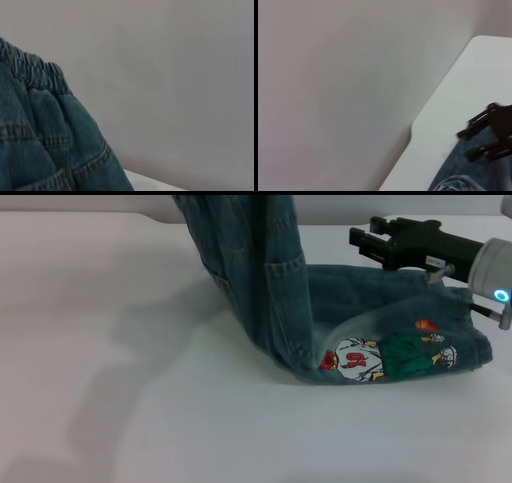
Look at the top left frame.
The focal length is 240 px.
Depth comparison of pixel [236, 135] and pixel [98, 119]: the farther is pixel [98, 119].
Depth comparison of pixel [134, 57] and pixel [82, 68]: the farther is pixel [82, 68].
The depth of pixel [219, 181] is 35 centimetres.
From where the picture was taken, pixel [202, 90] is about 31 centimetres away.
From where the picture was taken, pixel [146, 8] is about 32 centimetres away.
